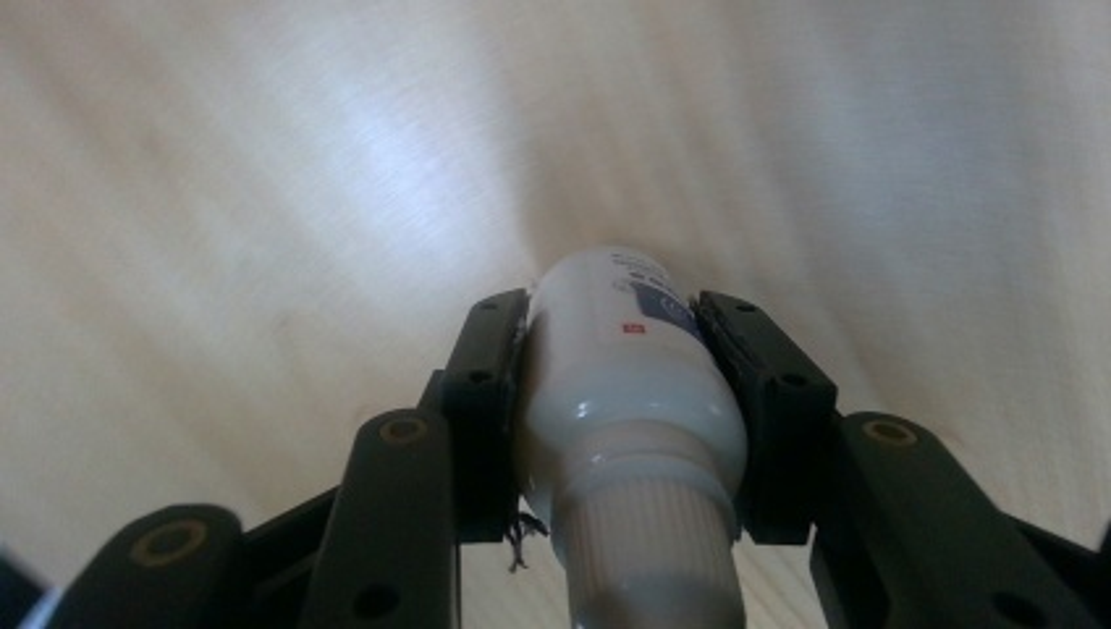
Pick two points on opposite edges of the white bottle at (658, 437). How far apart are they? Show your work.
True span ≈ 3.0 cm
Edge pixels: (517, 437), (745, 437)
Span in pixels = 745 - 517 = 228 px
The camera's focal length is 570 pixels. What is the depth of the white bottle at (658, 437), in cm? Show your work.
Depth = focal length × true span / span in pixels = 570 × 3.0 / 228 = 7.5 cm
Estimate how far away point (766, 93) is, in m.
0.110
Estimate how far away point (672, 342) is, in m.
0.078
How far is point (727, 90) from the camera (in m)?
0.111
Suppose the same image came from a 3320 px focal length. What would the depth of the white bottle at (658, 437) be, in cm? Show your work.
Depth = focal length × true span / span in pixels = 3320 × 3.0 / 228 = 43.7 cm
